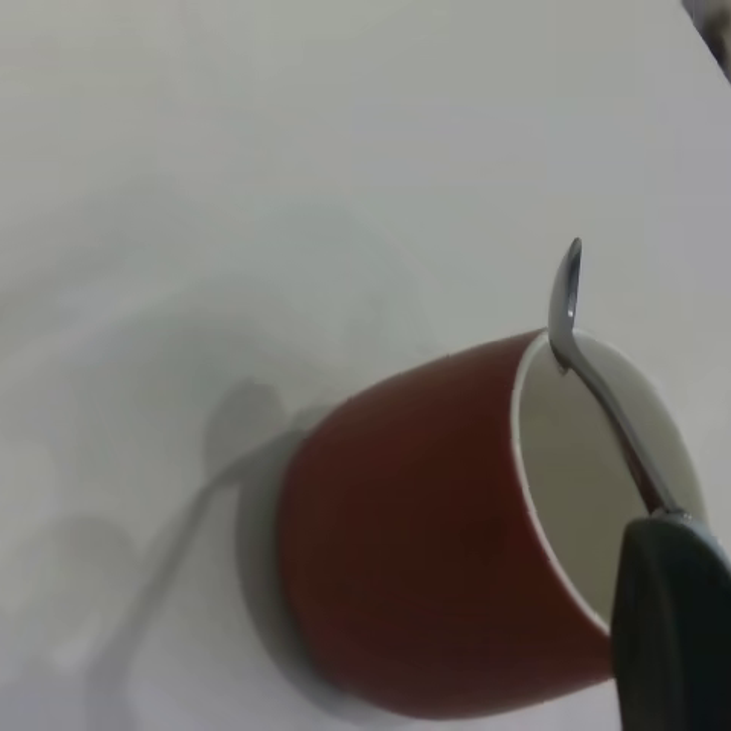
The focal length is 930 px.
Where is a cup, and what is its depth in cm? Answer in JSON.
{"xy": [459, 503], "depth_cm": 20.4}
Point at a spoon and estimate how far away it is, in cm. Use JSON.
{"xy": [658, 498], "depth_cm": 24.1}
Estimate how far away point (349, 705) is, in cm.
25.5
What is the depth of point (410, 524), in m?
0.21
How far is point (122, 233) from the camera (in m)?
0.27
